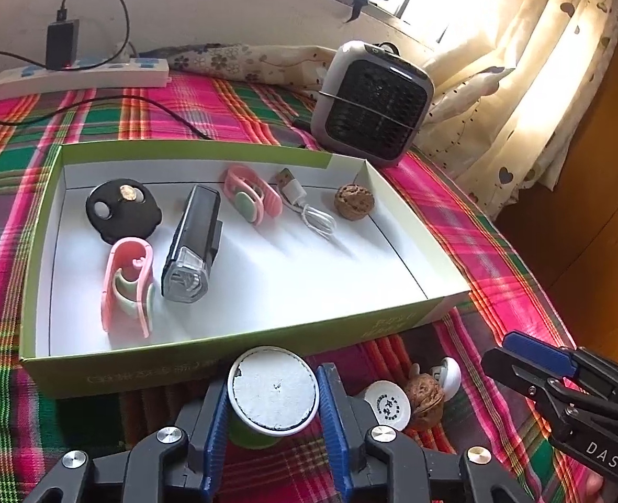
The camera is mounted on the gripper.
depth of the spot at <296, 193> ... 0.231 m.
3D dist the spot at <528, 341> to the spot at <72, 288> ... 0.273 m.
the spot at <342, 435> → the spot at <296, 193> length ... 0.180 m.
